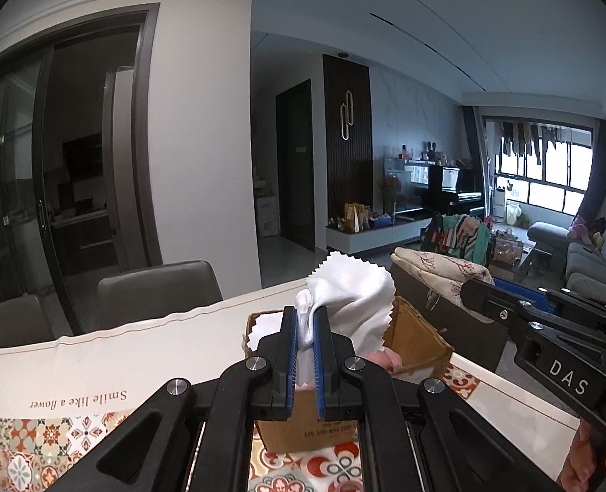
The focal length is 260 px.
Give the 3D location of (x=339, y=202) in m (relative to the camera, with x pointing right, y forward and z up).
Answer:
(0.397, 2.770, 0.475)

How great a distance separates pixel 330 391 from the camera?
0.07m

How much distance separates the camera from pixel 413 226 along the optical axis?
2929mm

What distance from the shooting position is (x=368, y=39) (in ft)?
6.84

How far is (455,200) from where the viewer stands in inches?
127.10

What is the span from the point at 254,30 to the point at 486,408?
258.8cm

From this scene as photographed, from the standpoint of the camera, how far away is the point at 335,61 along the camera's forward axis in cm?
227.5

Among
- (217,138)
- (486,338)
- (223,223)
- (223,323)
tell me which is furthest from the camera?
(223,223)

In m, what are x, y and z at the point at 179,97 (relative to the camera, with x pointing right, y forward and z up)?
(-0.658, 1.088, 0.788)

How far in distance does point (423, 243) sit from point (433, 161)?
107.16 inches

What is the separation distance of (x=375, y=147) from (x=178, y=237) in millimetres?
2455

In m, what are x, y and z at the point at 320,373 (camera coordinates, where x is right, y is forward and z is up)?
(0.005, 0.074, -0.040)

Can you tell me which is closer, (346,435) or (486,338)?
(346,435)

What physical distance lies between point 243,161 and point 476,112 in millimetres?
4427

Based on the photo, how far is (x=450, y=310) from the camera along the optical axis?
0.51m

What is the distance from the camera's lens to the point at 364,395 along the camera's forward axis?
0.06m

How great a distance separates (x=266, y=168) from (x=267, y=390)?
3.98 metres

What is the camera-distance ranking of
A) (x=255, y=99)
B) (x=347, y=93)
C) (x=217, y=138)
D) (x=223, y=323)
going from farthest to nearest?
(x=255, y=99) > (x=347, y=93) > (x=217, y=138) > (x=223, y=323)

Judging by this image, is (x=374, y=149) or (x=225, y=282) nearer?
(x=225, y=282)

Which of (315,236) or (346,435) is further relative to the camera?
(315,236)

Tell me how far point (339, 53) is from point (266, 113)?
5.108ft

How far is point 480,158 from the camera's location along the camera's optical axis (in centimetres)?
362.0

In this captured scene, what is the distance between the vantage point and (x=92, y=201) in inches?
98.64
